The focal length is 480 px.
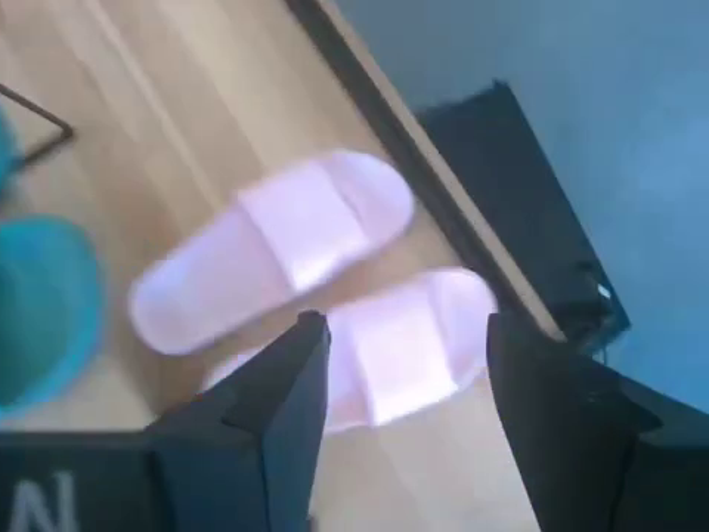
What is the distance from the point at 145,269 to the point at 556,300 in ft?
1.20

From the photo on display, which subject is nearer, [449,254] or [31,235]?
[31,235]

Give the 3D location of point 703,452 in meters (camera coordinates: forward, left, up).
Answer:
(0.054, -0.039, -0.021)

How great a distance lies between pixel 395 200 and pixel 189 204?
0.18m

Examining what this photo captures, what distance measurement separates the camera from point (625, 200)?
1.14 m

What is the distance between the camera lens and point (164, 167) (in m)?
0.43

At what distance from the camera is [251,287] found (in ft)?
1.33

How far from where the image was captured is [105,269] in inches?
16.70

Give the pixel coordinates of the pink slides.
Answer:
[305, 229]

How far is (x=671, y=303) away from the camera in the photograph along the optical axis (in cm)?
109.7

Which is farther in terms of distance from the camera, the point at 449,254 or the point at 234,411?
the point at 449,254

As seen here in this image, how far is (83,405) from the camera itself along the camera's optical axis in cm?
41.2

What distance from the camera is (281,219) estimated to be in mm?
399

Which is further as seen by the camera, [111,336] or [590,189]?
[590,189]

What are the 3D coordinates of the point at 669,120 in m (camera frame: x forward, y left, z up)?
(1.198, -0.793, 0.366)

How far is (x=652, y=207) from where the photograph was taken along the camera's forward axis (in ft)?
3.76

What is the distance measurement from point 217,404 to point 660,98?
145.6cm

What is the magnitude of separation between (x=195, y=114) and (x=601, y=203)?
3.305ft
